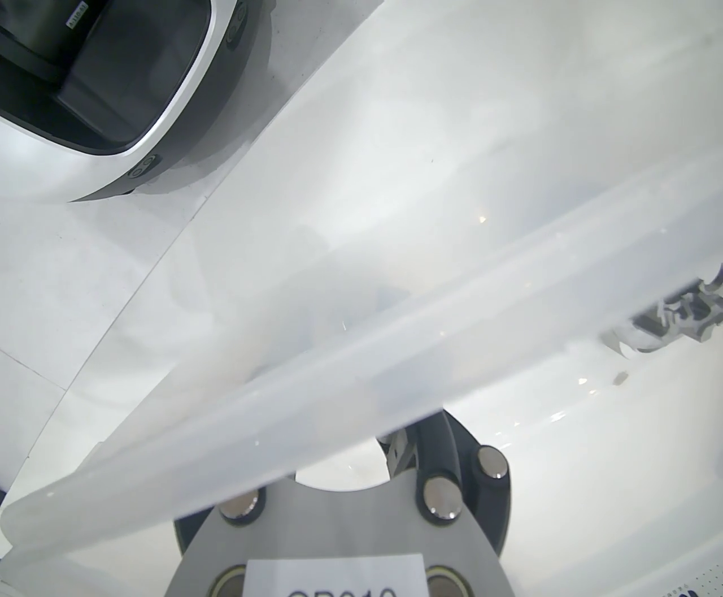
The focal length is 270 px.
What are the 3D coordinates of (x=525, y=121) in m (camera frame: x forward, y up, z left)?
(0.102, 0.067, -0.067)

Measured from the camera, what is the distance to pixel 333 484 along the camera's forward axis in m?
0.18

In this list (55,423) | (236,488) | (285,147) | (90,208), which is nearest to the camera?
(236,488)

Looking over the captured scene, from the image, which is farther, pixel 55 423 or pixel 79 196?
pixel 79 196

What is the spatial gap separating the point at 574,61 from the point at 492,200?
6.0 cm

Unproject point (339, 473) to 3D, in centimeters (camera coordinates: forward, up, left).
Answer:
(17.9, -11.9, 1.0)

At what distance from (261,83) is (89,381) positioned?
1.767 feet

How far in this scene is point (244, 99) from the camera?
1.568 ft

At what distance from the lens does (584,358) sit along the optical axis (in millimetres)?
160

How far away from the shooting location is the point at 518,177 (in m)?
0.11

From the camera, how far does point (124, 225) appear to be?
1.746ft

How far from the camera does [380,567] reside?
0.148 feet

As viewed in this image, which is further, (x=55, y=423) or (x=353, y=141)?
(x=55, y=423)

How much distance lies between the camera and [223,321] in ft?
0.41

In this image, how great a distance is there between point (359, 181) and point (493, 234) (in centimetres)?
6.5

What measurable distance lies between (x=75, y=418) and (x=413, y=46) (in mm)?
238

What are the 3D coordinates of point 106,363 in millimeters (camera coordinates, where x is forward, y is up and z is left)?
(129, -34, 121)

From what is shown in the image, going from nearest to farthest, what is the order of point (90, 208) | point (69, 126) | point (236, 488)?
point (236, 488), point (69, 126), point (90, 208)

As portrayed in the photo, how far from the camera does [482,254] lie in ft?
0.41

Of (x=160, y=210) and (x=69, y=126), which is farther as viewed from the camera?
(x=160, y=210)

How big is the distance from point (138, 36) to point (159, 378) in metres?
0.46

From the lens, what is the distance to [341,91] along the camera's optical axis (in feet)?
0.30

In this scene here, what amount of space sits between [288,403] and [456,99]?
0.386 ft
